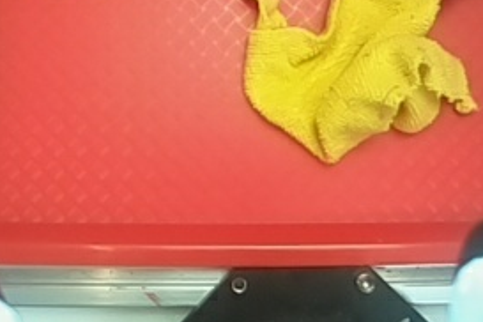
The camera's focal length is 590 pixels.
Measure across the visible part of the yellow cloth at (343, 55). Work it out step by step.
True size ≈ 9.2 cm
Endpoints: (245, 87), (430, 28)
Apparent size = √((430 − 245)² + (87 − 28)²) = 194 px
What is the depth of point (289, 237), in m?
0.275
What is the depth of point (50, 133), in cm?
28.9
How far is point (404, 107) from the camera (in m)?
0.266
